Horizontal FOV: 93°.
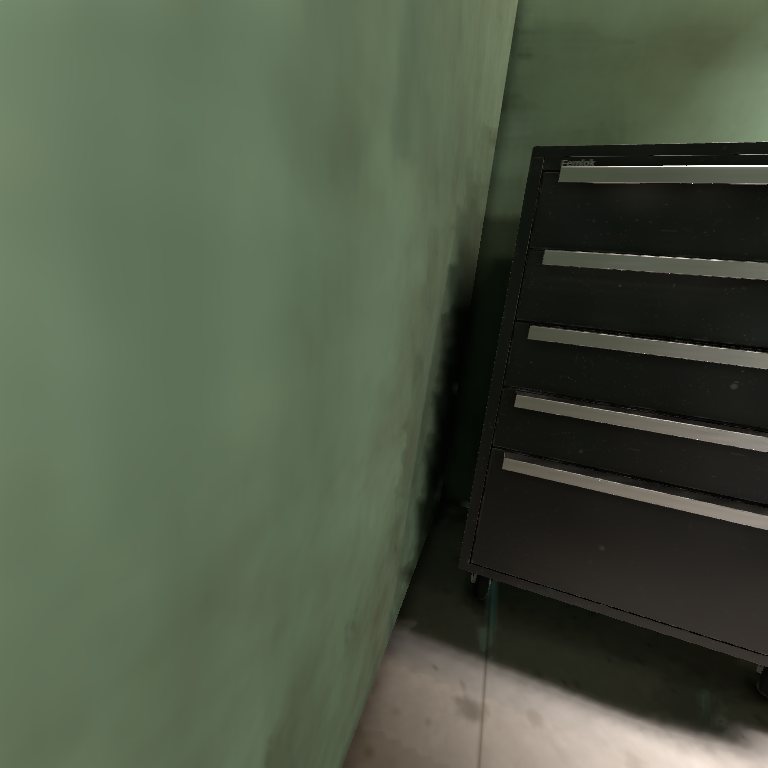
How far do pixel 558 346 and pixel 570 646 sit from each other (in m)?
0.66

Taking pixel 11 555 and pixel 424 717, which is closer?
pixel 11 555

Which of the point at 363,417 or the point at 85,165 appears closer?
the point at 85,165

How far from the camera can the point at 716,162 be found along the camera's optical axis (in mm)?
542

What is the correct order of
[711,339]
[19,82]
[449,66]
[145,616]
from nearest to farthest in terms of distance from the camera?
[19,82], [145,616], [449,66], [711,339]

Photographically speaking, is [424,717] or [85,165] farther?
[424,717]

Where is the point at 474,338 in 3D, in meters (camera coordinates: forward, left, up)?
(1.169, -0.292, 0.147)

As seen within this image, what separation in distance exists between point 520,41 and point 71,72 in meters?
1.31

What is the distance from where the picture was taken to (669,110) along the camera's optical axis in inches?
35.84

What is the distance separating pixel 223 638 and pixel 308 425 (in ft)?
0.43

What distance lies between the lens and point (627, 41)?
35.87 inches

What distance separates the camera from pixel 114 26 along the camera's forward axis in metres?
0.10

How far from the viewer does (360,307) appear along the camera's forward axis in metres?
0.31

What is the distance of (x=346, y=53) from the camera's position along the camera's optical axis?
0.22 meters

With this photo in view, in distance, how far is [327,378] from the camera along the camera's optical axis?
27.3cm

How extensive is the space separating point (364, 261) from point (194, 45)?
181 millimetres

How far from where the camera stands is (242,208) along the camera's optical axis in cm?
16.2

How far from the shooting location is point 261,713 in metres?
0.27

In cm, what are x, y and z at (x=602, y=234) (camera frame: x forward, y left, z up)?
(60.5, -36.5, 25.0)

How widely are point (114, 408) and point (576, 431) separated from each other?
0.72 metres

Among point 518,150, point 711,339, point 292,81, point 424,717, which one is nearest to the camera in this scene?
point 292,81

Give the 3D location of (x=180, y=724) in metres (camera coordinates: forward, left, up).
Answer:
(0.183, 0.103, -0.172)

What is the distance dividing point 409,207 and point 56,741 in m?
0.43
